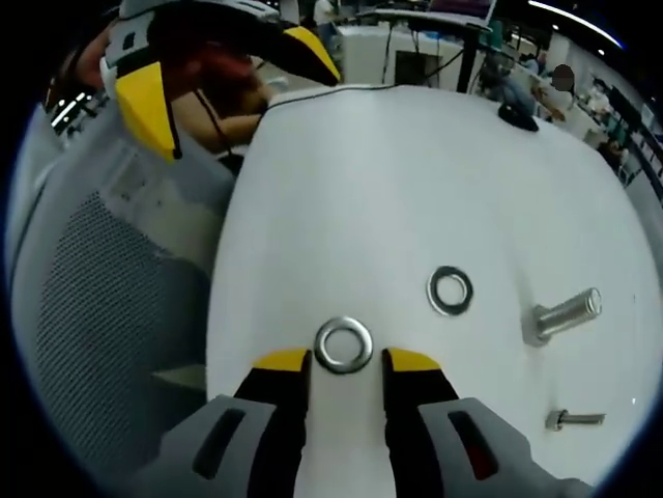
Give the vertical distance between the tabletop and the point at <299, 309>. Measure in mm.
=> 0
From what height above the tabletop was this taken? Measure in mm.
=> 138
